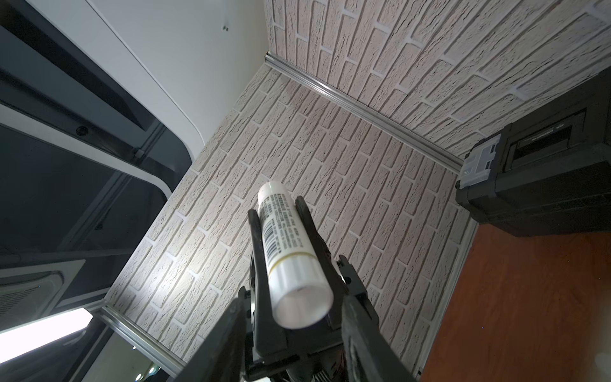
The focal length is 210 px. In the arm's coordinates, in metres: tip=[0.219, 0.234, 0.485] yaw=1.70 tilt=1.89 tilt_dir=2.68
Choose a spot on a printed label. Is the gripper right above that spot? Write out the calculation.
Printed label: pixel (281, 228)
Where the gripper would land: (301, 313)
Error right in the picture ≈ 0.024 m (measured parallel to the ground, though from here the point appears left of the landing spot)
Error up in the picture ≈ 0.012 m
Picture right, in the arm's axes = (cos(yaw), sin(yaw)) = (cos(1.70), sin(1.70)) = (-0.129, 0.992)
Picture up, in the arm's axes = (-sin(yaw), cos(yaw)) = (-0.992, -0.129)
Move = error right × picture right + error up × picture up = 0.024 × (-0.129, 0.992) + 0.012 × (-0.992, -0.129) = (-0.015, 0.022) m
Target = tip + move = (0.219, 0.234) + (-0.015, 0.022) = (0.204, 0.256) m
Length of the move = √((-0.015)² + 0.022²) = 0.027 m
Lined up (within 0.02 m)? 0.027 ≥ 0.02, so no
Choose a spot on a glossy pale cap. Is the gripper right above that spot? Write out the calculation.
Glossy pale cap: pixel (302, 297)
Where the gripper would land: (301, 313)
Error right in the picture ≈ 0.008 m
Error up in the picture ≈ -0.011 m (measured parallel to the ground, though from here the point appears above the landing spot)
Picture right, in the arm's axes = (cos(yaw), sin(yaw)) = (cos(1.70), sin(1.70)) = (-0.129, 0.992)
Picture up, in the arm's axes = (-sin(yaw), cos(yaw)) = (-0.992, -0.129)
Move = error right × picture right + error up × picture up = 0.008 × (-0.129, 0.992) + (-0.011) × (-0.992, -0.129) = (0.010, 0.009) m
Target = tip + move = (0.219, 0.234) + (0.010, 0.009) = (0.229, 0.243) m
Length of the move = √(0.010² + 0.009²) = 0.013 m
Lined up (within 0.02 m)? 0.013 < 0.02, so yes
